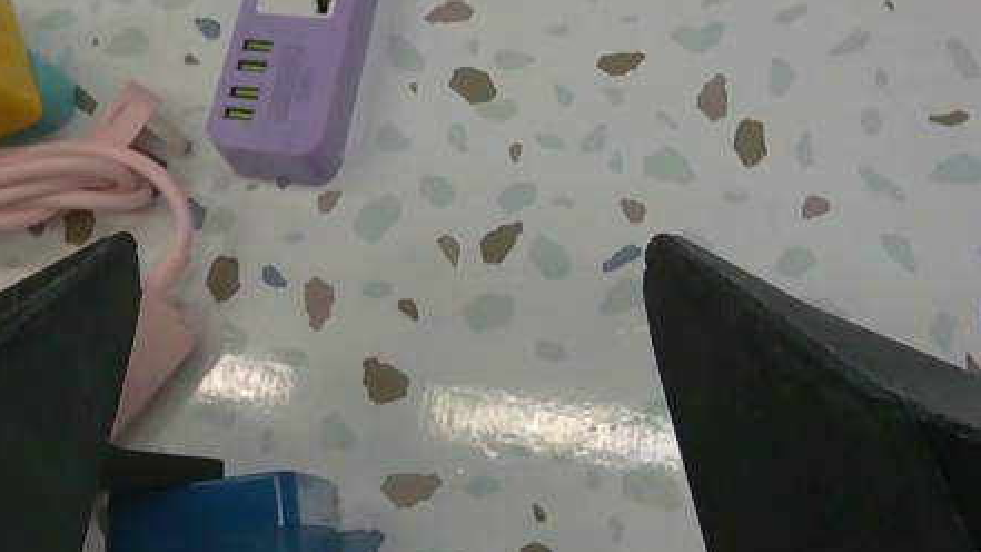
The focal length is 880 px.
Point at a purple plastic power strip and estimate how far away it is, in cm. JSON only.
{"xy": [279, 121], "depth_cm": 34.2}
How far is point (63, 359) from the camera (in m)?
0.12
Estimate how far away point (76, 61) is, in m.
0.41
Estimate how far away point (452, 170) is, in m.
0.36
